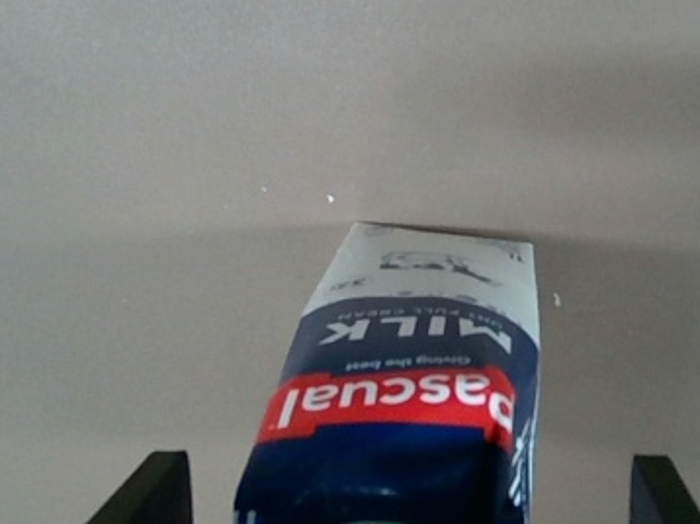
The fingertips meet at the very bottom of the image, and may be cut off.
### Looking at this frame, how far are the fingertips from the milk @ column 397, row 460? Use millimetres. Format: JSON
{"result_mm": 33}

